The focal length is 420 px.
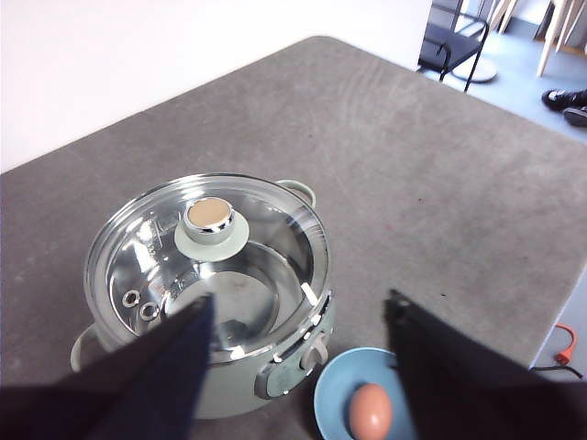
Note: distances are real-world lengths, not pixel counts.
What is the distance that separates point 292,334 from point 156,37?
639 mm

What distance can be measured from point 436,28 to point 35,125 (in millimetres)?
1761

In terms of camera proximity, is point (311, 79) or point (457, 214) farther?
point (311, 79)

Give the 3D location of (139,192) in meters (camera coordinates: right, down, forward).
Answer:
(-0.255, -0.045, 0.665)

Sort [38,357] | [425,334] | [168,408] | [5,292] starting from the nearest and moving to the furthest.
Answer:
1. [168,408]
2. [425,334]
3. [38,357]
4. [5,292]

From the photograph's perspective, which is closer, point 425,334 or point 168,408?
point 168,408

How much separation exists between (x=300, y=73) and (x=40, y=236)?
0.622 meters

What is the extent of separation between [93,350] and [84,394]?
505 mm

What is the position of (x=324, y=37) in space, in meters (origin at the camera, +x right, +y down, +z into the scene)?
(0.062, -0.476, 1.083)

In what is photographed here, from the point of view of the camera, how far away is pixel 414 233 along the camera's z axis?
0.635m

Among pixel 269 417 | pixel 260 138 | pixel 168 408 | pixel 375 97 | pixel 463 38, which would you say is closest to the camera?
pixel 168 408

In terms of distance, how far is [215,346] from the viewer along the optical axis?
0.310 ft

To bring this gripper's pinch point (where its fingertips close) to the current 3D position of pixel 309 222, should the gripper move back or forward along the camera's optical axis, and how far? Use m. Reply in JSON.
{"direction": "forward", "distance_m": 0.345}

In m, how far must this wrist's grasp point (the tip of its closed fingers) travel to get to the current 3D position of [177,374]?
0.045

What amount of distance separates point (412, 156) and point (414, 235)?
0.636 ft

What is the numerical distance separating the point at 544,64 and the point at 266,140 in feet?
7.759

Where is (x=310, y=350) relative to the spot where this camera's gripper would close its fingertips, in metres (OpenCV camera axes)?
(0.009, 0.093, 0.268)

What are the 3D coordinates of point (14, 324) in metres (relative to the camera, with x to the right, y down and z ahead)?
(-0.358, 0.131, 0.522)

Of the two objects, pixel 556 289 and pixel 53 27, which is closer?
pixel 556 289

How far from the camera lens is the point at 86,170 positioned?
69.4 cm

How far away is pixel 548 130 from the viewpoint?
82.3 centimetres

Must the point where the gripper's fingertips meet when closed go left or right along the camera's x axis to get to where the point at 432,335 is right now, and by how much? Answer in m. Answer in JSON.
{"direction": "right", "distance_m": 0.026}

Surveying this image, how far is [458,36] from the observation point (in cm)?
189.1

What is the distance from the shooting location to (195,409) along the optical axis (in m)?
0.073

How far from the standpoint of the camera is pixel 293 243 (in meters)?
0.486

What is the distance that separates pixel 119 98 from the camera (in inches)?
30.53

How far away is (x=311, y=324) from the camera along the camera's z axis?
39.1 centimetres
